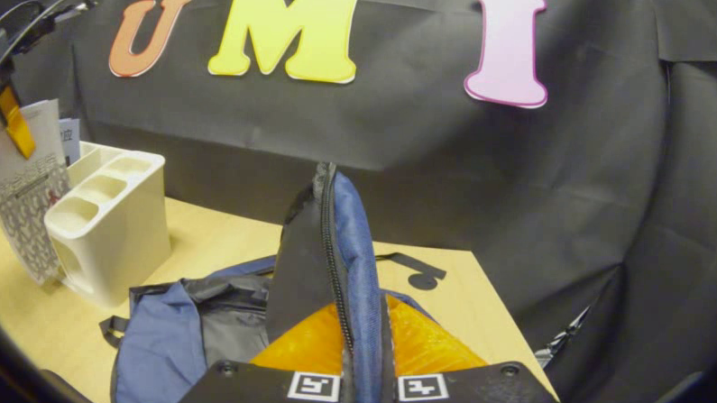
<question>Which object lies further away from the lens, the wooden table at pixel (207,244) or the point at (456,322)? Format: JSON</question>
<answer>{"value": "wooden table at pixel (207,244)"}</answer>
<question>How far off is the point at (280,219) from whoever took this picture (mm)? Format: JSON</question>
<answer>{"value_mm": 626}</answer>
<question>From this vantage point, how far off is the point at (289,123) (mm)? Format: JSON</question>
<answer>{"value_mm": 546}</answer>
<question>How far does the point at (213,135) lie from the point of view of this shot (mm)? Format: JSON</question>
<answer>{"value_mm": 574}</answer>
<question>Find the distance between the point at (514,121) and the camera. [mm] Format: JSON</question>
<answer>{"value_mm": 467}</answer>
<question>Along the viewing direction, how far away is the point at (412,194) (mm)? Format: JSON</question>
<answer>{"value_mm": 566}</answer>
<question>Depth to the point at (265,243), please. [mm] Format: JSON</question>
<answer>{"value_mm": 550}</answer>
